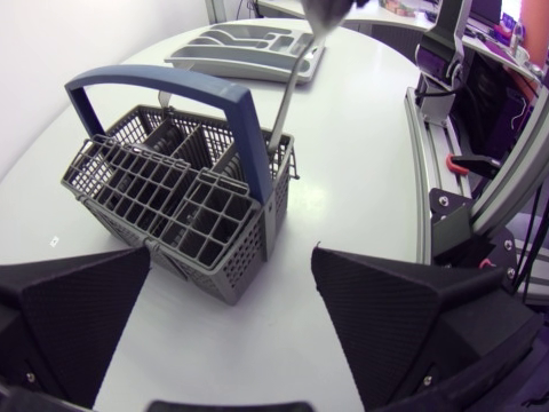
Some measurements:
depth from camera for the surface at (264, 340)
roughly 24.6 cm

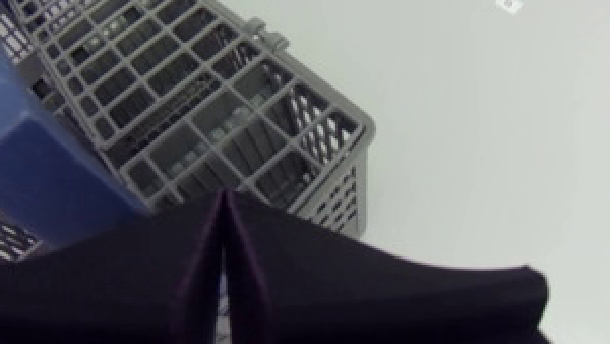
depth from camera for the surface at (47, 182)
roughly 6.1 cm

